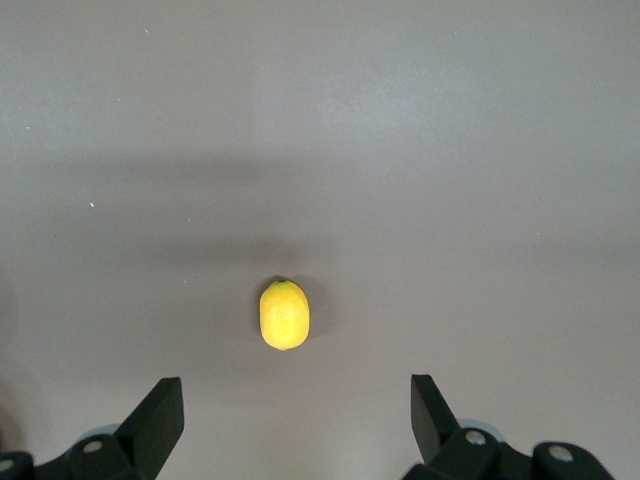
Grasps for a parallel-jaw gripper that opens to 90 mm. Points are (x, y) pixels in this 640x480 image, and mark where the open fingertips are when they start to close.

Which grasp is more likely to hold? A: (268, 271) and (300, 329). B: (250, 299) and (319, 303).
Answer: B

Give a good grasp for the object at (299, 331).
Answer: [[253, 312], [317, 312]]

